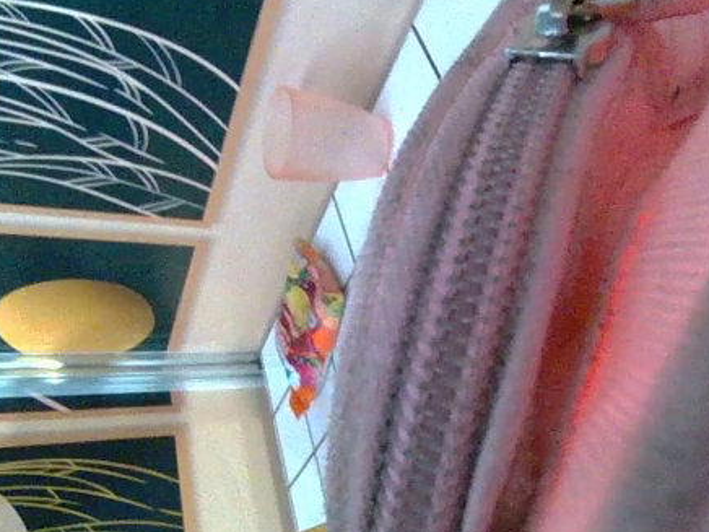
point (504, 329) depth value = 6.7 cm.
closest between point (65, 56) and point (421, 404) = Point (421, 404).
closest between point (148, 252) and point (399, 80) = Point (399, 80).
viewer distance to point (342, 117) = 55.3 cm.
